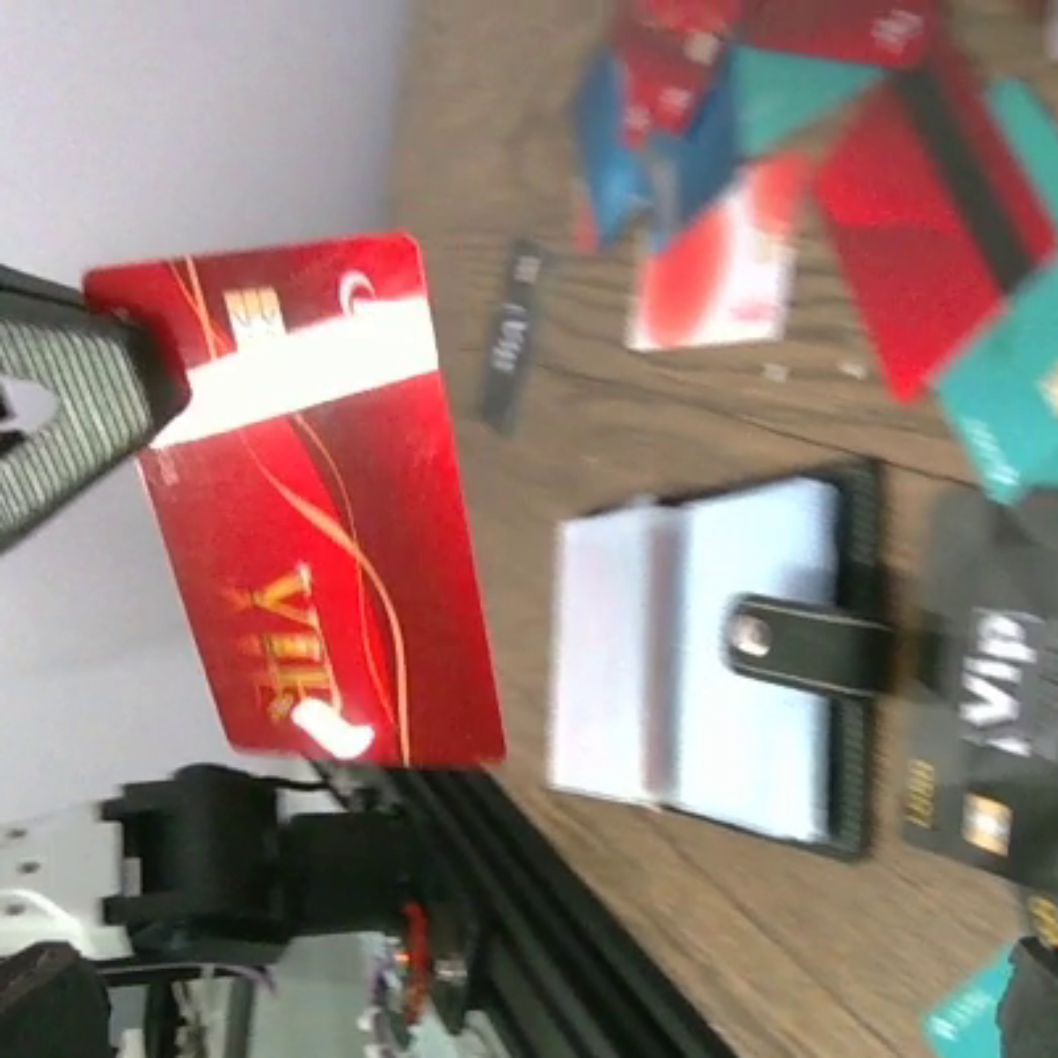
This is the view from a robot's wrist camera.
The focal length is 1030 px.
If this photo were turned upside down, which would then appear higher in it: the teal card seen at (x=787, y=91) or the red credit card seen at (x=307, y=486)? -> The red credit card.
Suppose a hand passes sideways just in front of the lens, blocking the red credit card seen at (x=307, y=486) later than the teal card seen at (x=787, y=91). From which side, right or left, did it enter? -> Right.
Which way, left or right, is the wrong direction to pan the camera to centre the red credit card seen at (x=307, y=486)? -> Right.
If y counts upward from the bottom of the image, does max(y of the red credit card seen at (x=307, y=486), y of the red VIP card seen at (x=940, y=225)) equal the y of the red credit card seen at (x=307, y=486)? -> No.
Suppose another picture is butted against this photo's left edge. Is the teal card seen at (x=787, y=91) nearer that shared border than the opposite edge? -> No.
